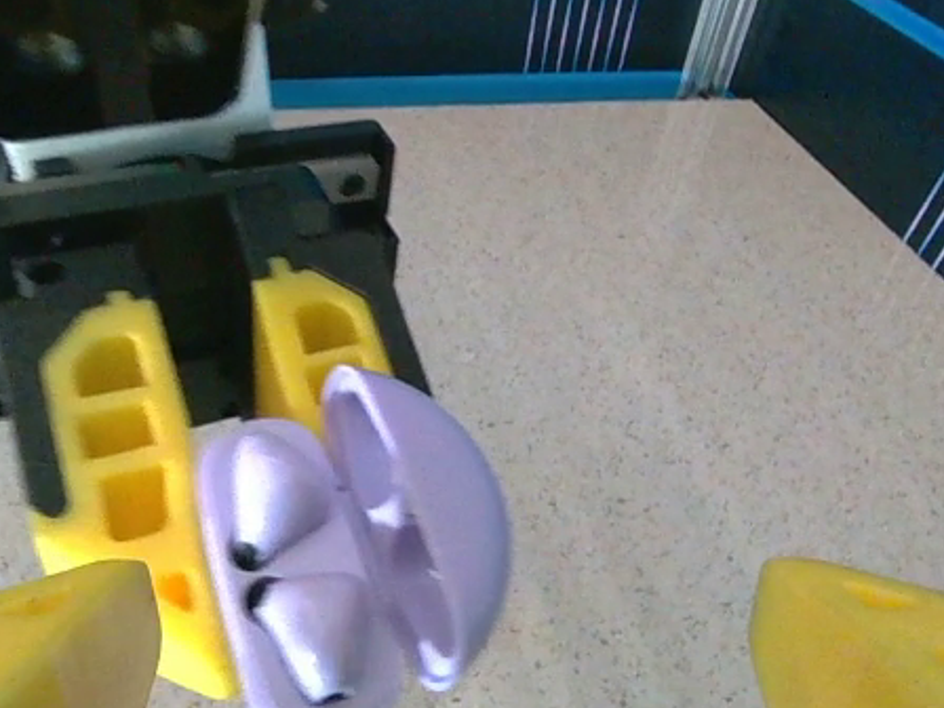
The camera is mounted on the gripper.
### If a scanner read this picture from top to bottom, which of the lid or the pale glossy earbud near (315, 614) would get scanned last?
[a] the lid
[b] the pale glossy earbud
b

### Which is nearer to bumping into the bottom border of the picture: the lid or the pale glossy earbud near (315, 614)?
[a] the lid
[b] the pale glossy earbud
b

